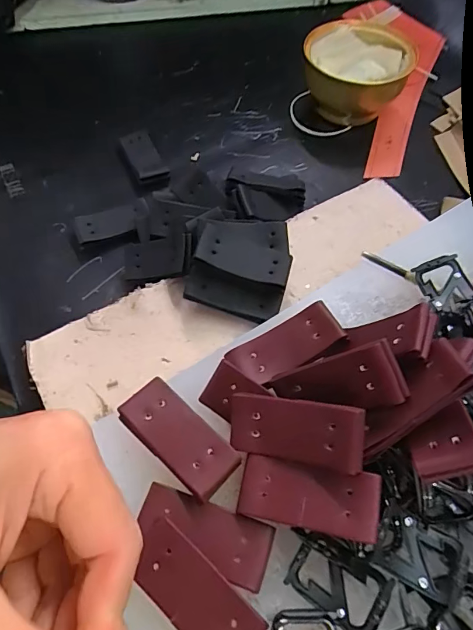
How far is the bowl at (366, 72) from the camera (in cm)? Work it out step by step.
Edges: (304, 62), (417, 62)
Physical size ≈ 10.6 cm
Size in the image = 417 − 304 = 113 px
Focal length ≈ 430 px
Depth = focal length × physical size / size in the image = 430 × 10.6 / 113 = 40.3 cm
